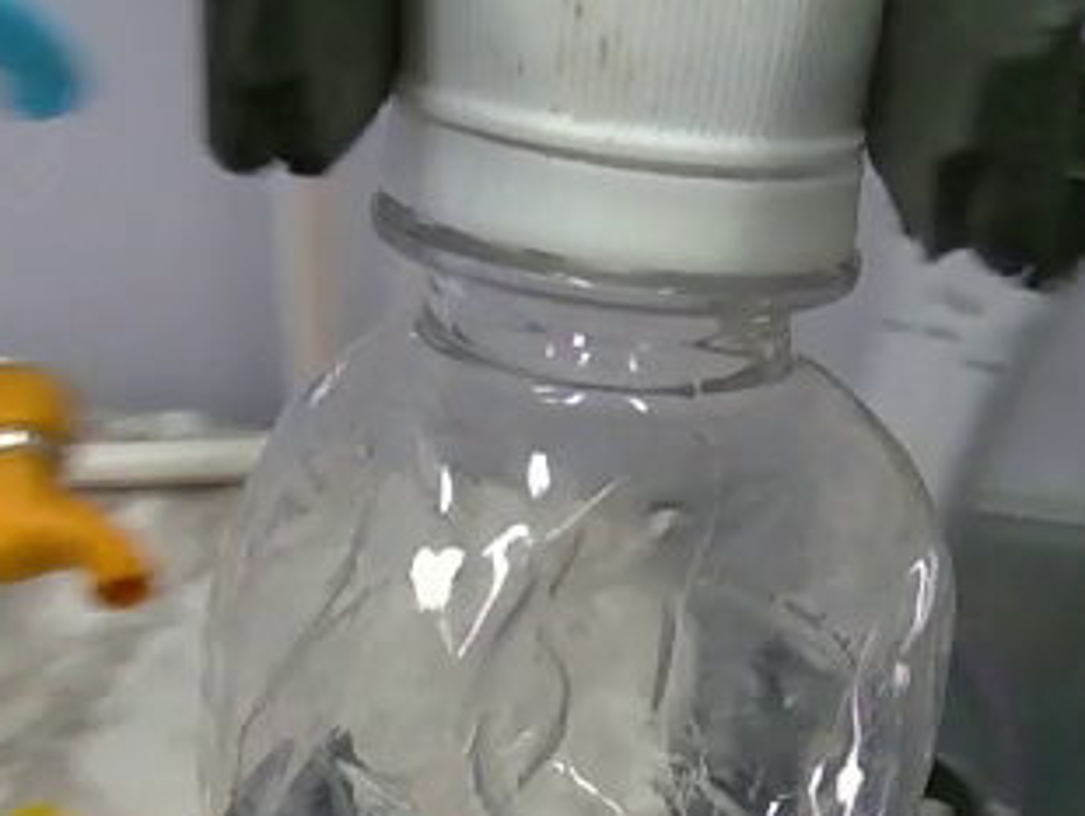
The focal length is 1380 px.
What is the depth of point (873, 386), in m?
0.528
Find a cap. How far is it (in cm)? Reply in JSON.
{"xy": [642, 33], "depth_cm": 7.4}
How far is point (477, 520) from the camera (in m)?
0.087
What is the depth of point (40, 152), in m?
0.793
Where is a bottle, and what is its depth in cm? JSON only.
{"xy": [579, 600], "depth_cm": 8.7}
